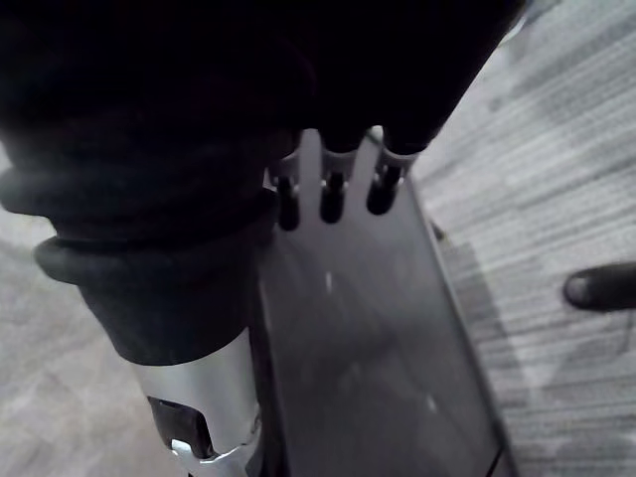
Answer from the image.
Pixel x=163, y=372 lies at roughly 66 mm from the camera.
Along the camera's viewing axis, pixel x=255, y=367 is 146 mm out.
The depth of pixel x=556, y=285 exceeds that of pixel x=182, y=343 by 417 mm.
Pixel x=553, y=338 is at a depth of 474 mm.
Pixel x=614, y=395 has a depth from the camera of 417 mm.
The range from the camera to pixel x=471, y=286 is 564 mm.
From pixel x=471, y=286 to pixel x=553, y=338 it is 141 mm.
